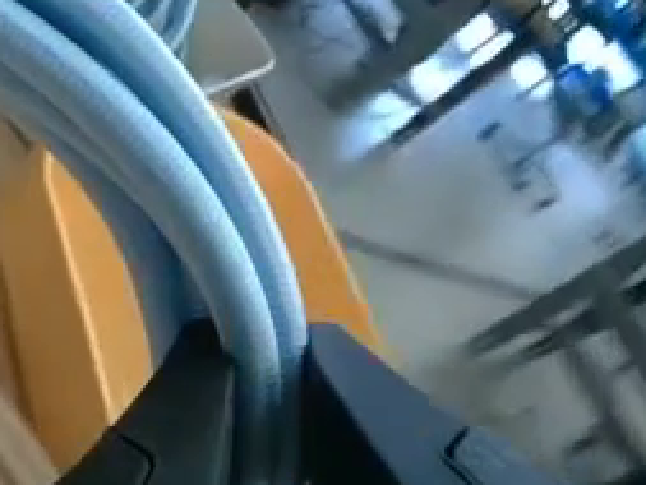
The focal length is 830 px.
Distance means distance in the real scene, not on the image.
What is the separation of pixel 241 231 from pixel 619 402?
3032mm

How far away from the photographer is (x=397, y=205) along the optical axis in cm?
328.0

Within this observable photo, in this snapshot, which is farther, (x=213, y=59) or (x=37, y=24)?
(x=213, y=59)

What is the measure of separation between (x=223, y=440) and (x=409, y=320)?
106.14 inches

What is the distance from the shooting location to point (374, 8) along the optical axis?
3.94 meters

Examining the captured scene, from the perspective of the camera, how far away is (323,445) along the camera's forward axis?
3.67 inches

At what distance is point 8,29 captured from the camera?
83 millimetres

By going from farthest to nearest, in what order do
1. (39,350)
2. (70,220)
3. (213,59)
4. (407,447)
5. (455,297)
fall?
(455,297), (213,59), (70,220), (39,350), (407,447)

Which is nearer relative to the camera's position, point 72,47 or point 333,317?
point 72,47

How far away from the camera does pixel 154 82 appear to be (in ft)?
0.30

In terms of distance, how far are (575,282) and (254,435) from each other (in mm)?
2976

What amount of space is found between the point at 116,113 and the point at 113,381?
0.845 feet

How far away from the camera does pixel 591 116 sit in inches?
171.21

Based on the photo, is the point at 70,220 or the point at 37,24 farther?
the point at 70,220

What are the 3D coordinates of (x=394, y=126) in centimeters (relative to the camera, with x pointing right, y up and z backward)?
(30.2, 51.8, -377.0)

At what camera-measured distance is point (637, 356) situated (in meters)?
2.75

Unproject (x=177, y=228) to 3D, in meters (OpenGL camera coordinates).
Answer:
(-0.017, 0.002, -0.093)

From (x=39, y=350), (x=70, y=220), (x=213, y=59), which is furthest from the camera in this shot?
(x=213, y=59)

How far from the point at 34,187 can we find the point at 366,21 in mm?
3812

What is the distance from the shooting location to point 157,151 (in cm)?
9.0

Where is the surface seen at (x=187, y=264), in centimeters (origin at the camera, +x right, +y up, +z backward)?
(-1.6, -0.2, -9.4)

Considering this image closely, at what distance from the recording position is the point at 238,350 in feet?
0.31
